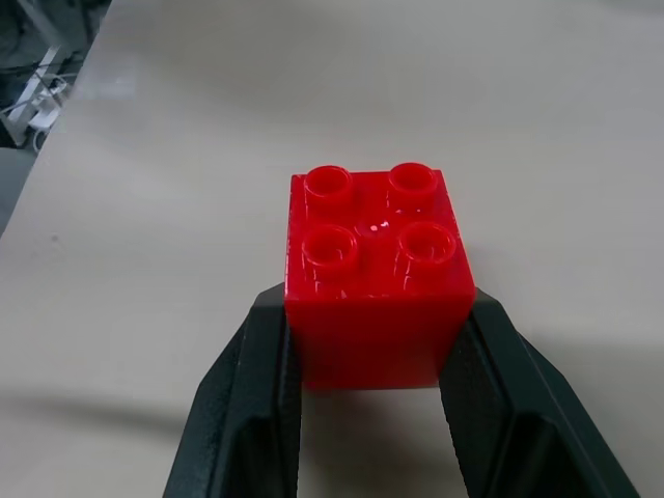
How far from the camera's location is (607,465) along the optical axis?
0.181 feet

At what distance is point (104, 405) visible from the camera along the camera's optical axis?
0.313ft

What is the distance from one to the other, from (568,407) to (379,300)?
3.2cm

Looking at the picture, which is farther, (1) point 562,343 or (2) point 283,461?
(1) point 562,343

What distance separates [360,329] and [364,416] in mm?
26

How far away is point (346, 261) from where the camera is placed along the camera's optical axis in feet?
0.222

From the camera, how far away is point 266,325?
0.070m

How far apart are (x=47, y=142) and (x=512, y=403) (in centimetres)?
17.2

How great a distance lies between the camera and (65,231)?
0.127 metres

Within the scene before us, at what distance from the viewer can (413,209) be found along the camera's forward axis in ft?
0.257

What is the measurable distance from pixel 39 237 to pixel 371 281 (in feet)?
0.375

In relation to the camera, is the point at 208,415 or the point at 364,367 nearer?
the point at 208,415

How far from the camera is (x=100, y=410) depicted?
0.095 meters

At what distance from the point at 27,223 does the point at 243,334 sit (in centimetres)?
10.4

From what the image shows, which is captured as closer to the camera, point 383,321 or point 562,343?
point 383,321

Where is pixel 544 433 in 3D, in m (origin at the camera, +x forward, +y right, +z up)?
(0.059, 0.032, -0.027)

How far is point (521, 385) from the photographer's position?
61 mm

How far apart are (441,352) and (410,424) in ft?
0.061

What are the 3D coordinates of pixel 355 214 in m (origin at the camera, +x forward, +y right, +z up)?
(0.079, 0.005, 0.007)

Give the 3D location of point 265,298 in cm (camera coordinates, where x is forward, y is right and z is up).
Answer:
(7.8, -1.2, -0.9)

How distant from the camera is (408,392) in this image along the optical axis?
0.294ft
